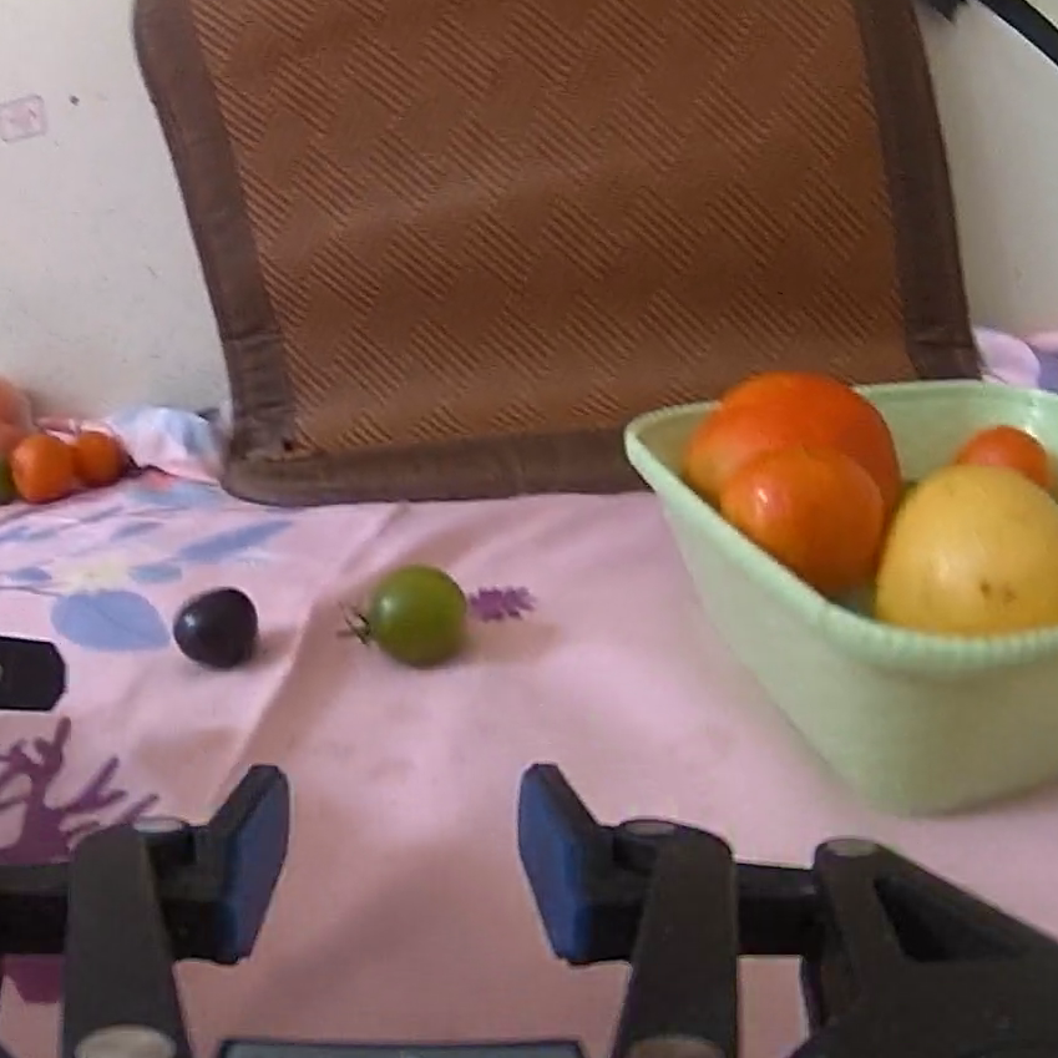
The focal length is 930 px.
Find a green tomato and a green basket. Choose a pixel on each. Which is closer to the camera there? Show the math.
Green tomato: at (415, 618), depth: about 26.2 cm
Green basket: at (927, 720), depth: about 15.5 cm
Depths: 15.5 < 26.2
Closer to the camera: green basket
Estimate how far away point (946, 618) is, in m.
0.167
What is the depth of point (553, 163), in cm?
41.3
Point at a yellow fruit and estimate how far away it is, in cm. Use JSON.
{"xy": [982, 557], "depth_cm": 16.6}
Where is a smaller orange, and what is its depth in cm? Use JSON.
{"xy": [809, 506], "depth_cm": 19.3}
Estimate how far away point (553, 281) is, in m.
0.440
